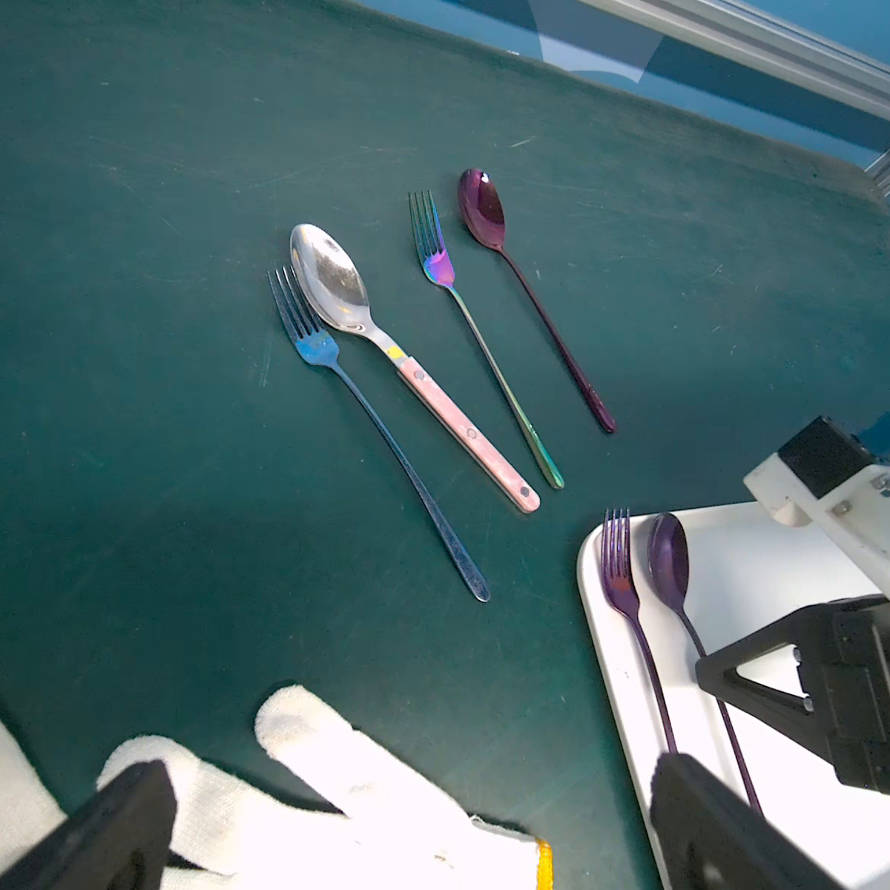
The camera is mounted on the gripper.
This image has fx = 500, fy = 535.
Q: To drag a selection box from the center of the blue fork at pixel (315, 344) to the center of the white glove at pixel (404, 842) in top-origin pixel coordinates, would the y displacement be positive or negative?
A) positive
B) negative
A: A
Q: If a laser pointer held at the white glove at pixel (404, 842) put its dot on the purple fork at pixel (617, 582), in which direction across the image was it shining, right or left?
A) right
B) left
A: A
Q: If a gripper meant to grasp the leftmost of the purple fork at pixel (617, 582) or the white glove at pixel (404, 842) in the image slipped onto the other one, which did it end up grasping?
A) the white glove
B) the purple fork
A: B
Q: To hold on to the part of the white tray at pixel (884, 842) with a single half-width crop, which side should I cut away, left or right?
A) right
B) left
A: B
